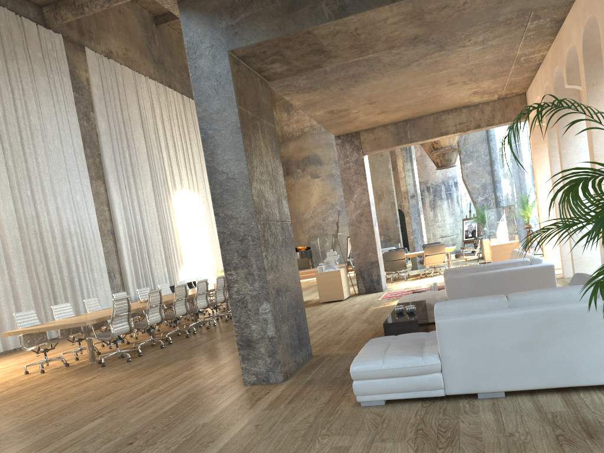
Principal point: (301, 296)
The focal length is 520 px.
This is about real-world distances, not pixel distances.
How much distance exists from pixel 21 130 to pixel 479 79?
1117 cm

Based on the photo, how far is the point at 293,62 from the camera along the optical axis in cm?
552

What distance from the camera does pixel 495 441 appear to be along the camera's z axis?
302cm

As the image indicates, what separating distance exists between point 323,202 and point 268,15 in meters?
21.7

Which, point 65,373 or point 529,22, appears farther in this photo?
point 65,373

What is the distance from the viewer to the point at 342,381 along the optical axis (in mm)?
4897

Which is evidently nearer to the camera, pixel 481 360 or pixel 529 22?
pixel 481 360

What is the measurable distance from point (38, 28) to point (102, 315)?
34.7 feet

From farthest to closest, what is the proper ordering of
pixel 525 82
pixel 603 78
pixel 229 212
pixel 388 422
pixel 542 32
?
pixel 525 82
pixel 542 32
pixel 603 78
pixel 229 212
pixel 388 422

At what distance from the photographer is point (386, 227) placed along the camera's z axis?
1919 centimetres

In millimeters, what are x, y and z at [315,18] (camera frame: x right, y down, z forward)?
(125, -2514, 4687)

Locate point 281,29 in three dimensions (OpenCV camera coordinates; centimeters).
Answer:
(-19, -247, 479)

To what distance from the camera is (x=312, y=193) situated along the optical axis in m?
26.4

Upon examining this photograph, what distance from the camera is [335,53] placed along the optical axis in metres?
5.45

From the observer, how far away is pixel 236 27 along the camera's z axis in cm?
491

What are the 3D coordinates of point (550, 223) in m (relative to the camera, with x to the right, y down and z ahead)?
(5.45, -1.61, 11.38)

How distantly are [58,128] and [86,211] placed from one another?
2381 mm

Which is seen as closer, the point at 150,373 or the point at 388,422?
the point at 388,422

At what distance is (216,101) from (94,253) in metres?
11.7

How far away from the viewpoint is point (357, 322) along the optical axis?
8387 millimetres

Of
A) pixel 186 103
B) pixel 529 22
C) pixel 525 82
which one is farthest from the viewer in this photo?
pixel 186 103

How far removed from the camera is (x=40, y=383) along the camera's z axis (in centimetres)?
743

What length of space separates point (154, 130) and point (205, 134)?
15869 mm
